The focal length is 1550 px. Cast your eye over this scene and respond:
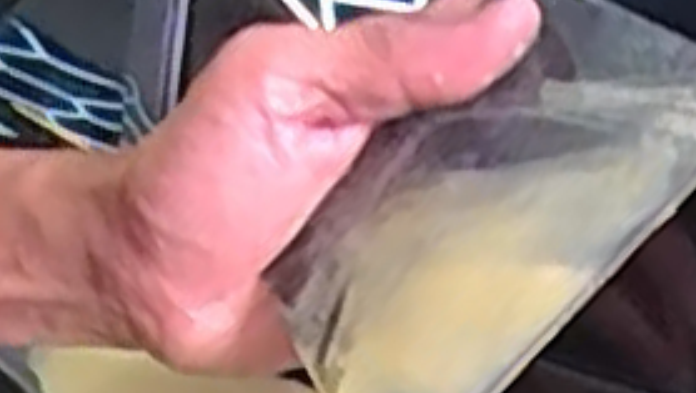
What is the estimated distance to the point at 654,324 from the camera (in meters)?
0.414

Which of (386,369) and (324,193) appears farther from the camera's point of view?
(324,193)

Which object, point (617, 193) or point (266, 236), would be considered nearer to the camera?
point (617, 193)

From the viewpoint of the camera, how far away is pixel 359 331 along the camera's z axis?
1.207 ft

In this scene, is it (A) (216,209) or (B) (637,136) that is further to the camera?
(A) (216,209)

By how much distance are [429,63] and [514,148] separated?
28 mm

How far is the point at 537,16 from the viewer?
370mm

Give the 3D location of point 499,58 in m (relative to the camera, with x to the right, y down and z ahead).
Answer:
(0.035, -0.032, 0.363)

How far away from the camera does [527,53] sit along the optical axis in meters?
0.372

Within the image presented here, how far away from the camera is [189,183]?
0.378 m

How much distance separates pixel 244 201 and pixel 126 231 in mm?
33

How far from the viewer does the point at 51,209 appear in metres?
0.406

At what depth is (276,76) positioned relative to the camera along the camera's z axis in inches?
14.68

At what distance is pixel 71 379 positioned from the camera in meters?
0.486

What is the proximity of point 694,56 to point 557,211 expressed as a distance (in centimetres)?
4.5

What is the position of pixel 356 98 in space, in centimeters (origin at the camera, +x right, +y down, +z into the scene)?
(0.2, -2.3, 37.3)

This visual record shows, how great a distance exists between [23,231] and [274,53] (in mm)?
89

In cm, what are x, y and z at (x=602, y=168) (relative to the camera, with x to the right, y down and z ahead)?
(5.7, -0.6, 34.7)

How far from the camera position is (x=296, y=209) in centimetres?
39.0

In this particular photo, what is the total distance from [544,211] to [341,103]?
57 mm

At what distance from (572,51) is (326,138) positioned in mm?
64
